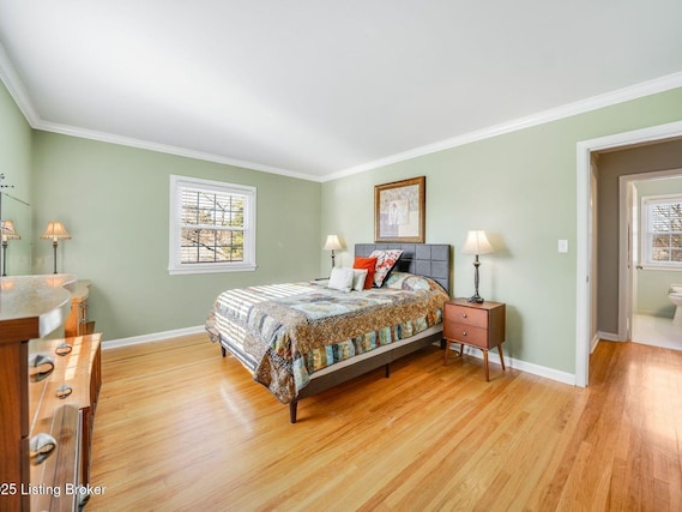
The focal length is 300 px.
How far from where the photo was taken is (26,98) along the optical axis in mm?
2749

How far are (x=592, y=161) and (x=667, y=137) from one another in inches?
54.2

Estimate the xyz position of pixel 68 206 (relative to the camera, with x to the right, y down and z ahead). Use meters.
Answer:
(-2.92, -0.53, 3.41)

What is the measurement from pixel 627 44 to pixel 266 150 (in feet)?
11.5

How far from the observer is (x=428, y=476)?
5.23 ft

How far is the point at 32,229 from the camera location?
323cm

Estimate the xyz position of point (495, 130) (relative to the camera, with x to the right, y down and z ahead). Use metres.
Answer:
(1.62, -1.31, 3.05)

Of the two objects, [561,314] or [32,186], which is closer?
[561,314]

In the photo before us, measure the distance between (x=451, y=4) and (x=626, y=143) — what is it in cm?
191

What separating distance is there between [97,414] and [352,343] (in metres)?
1.86

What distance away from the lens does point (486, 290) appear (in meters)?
3.19

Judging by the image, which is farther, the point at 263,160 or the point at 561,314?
the point at 263,160

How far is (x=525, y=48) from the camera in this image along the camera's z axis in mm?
1861

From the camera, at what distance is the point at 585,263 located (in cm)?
251

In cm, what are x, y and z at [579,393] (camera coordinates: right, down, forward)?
(199, 115, 240)

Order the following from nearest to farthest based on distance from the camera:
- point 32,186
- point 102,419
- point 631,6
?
1. point 631,6
2. point 102,419
3. point 32,186

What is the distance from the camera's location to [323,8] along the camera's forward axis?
63.9 inches

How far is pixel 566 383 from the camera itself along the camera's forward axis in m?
2.59

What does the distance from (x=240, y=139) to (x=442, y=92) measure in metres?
2.32

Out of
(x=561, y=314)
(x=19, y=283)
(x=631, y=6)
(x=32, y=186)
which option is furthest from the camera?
(x=32, y=186)

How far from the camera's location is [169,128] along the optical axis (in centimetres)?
334

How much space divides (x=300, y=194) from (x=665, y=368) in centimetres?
505

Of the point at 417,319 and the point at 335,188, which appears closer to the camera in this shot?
the point at 417,319
